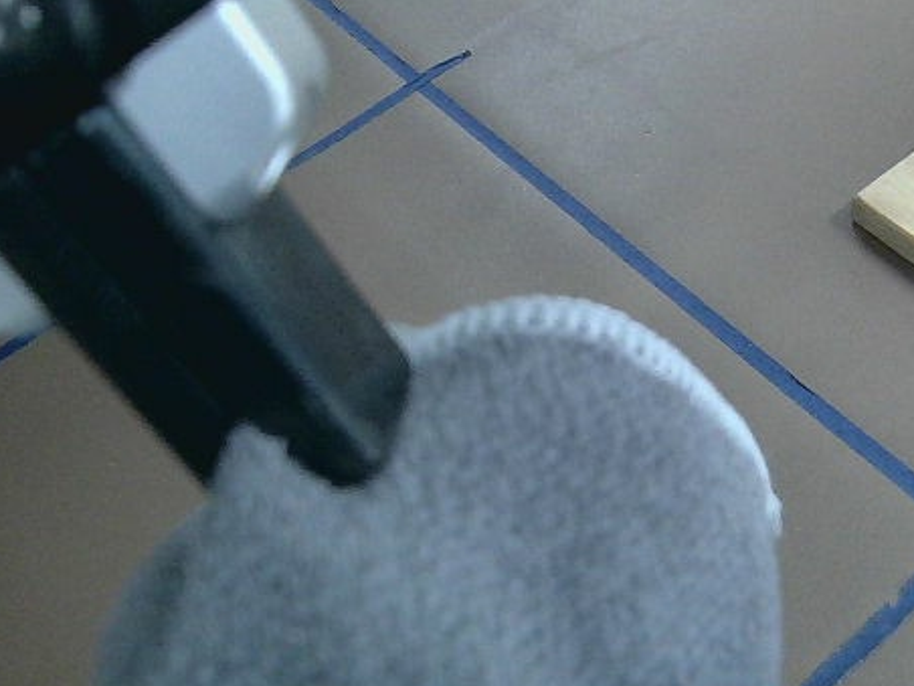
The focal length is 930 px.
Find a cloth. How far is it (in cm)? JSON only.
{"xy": [494, 656], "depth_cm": 9.6}
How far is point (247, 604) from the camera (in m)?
0.097
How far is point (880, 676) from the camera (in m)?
0.355
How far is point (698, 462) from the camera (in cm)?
10.7
